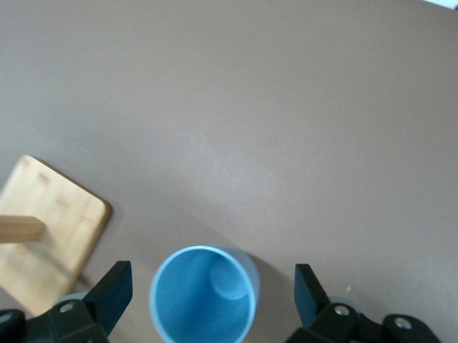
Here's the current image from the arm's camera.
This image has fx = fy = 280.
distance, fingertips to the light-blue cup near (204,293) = 0.135 meters
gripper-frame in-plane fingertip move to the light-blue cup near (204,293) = left by 0.018 meters, then down by 0.070 meters
